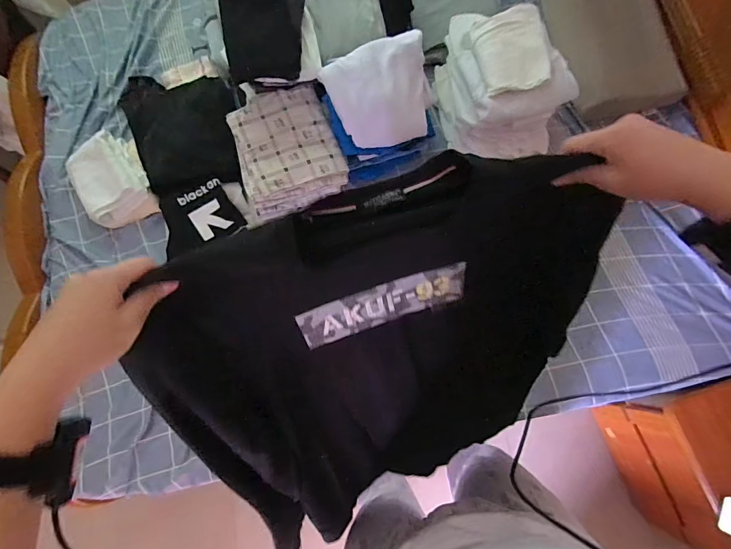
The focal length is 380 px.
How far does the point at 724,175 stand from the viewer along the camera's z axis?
1.122 ft

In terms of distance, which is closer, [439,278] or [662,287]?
[439,278]

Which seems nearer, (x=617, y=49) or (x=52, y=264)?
(x=52, y=264)

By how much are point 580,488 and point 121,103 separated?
1970 millimetres

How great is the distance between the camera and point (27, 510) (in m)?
0.28

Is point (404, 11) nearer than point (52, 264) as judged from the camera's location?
No

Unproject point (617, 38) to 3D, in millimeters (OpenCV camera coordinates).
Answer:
(852, -797, 1286)

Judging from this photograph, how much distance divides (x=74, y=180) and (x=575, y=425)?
1.79m

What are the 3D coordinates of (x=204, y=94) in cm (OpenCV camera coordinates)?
(-46.5, -52.0, 110.0)

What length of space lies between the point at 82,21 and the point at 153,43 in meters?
0.29

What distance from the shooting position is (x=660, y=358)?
1.04 metres

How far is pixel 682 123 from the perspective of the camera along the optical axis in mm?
1192

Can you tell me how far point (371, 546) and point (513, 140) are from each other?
1006 millimetres

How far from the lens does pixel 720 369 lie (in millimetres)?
1015

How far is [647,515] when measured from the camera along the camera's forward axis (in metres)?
1.26

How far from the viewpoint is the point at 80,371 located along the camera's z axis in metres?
0.32

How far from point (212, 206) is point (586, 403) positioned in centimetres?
115.0

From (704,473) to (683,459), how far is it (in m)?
0.05

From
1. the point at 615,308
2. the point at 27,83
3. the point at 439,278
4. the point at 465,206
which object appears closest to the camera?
the point at 439,278

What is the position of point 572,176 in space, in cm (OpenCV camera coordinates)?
(22.5, -10.7, 41.3)

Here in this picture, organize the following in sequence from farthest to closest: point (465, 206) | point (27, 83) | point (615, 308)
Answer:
1. point (27, 83)
2. point (615, 308)
3. point (465, 206)

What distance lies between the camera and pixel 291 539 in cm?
69.7

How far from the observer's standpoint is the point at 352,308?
49.2cm
